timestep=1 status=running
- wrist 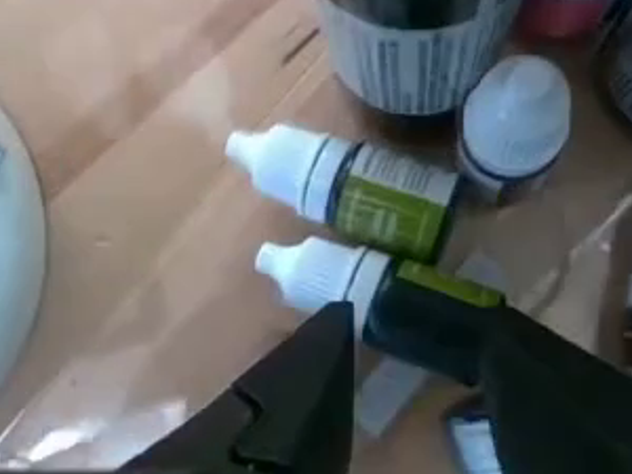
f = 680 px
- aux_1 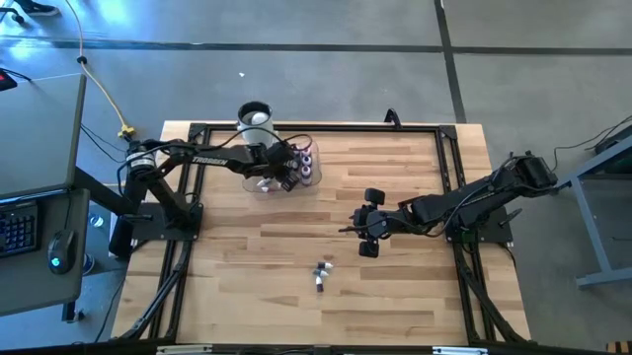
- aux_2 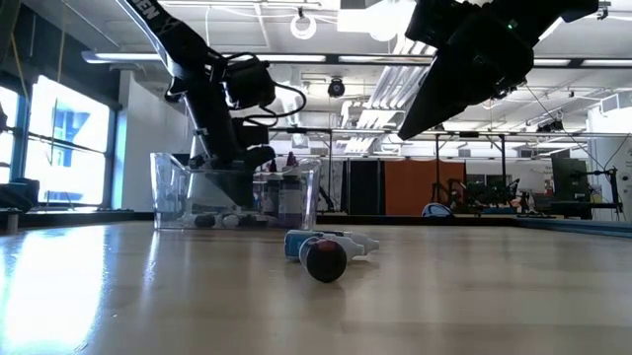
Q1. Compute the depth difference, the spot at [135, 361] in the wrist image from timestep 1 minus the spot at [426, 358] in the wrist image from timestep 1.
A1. ~0.026 m

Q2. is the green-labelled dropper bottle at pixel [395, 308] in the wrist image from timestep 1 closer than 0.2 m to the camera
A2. yes

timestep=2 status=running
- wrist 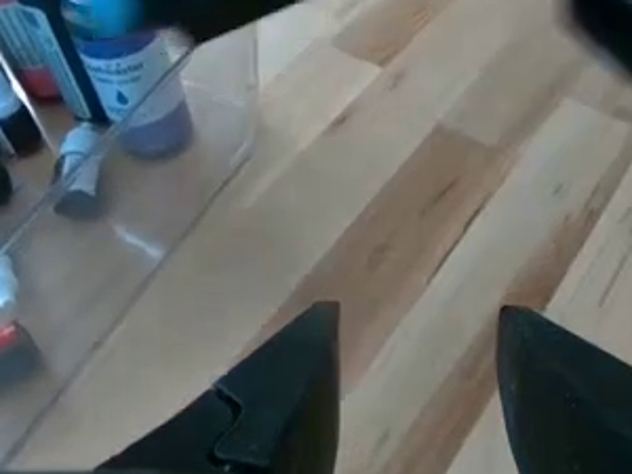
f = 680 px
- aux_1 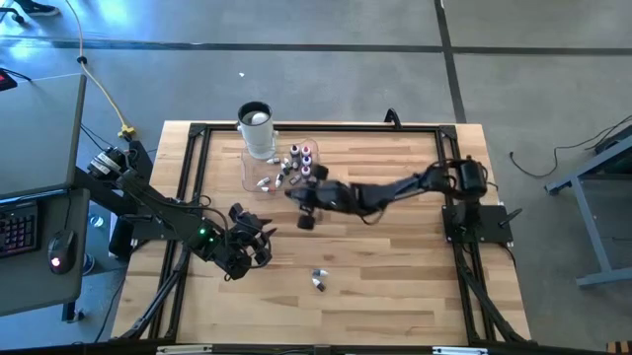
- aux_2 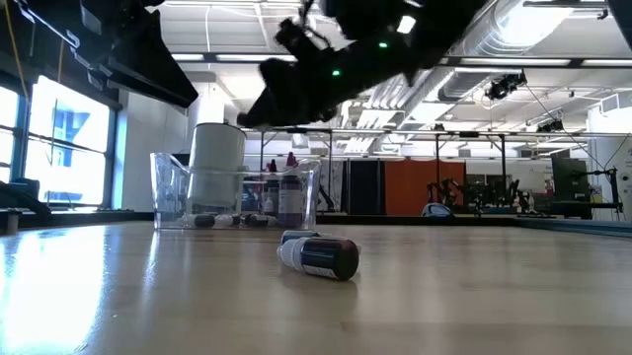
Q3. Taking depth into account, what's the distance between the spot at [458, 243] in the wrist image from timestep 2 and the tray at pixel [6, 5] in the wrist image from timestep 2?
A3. ~0.221 m

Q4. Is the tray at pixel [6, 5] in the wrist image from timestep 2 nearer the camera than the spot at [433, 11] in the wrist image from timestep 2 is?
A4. yes

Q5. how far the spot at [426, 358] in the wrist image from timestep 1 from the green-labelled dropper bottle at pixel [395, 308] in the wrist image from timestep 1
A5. ~0.012 m

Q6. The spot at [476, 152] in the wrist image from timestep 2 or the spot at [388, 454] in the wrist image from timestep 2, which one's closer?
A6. the spot at [388, 454] in the wrist image from timestep 2

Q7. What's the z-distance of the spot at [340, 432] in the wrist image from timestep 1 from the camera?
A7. ~0.085 m

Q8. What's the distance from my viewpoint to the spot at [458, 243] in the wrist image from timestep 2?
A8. ~0.292 m

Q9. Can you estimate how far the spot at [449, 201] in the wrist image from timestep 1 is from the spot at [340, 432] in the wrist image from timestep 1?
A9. ~0.062 m

